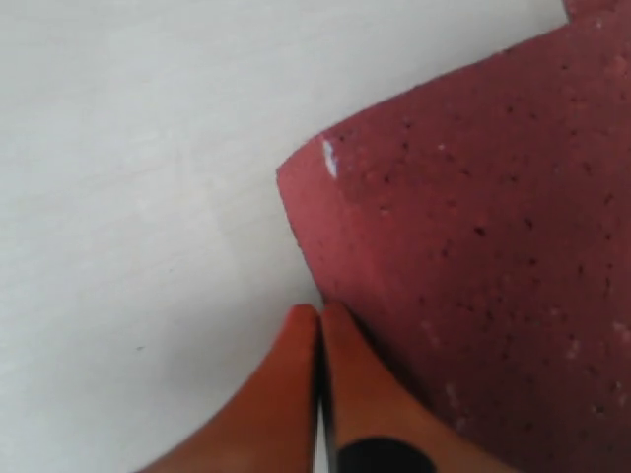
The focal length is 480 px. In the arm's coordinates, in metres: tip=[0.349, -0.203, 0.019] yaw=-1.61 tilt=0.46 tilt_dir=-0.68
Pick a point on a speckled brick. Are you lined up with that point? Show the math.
Speckled brick: pixel (460, 212)
Where the gripper would land: (291, 318)
Offset right in the image ≈ 0.021 m
Offset up in the image ≈ 0.032 m
Image right, in the arm's axes = (cos(yaw), sin(yaw)) = (cos(-1.61), sin(-1.61)) = (-0.039, -0.999)
Image up, in the arm's axes = (-sin(yaw), cos(yaw)) = (0.999, -0.039)
Move = offset right × image right + offset up × image up = 0.021 × (-0.039, -0.999) + 0.032 × (0.999, -0.039) = (0.031, -0.022) m
Goal = tip + move = (0.349, -0.203) + (0.031, -0.022) = (0.380, -0.225) m
Length of the move = √(0.031² + (-0.022)²) = 0.038 m
Lined up (within 0.02 m)? 0.038 ≥ 0.02, so no
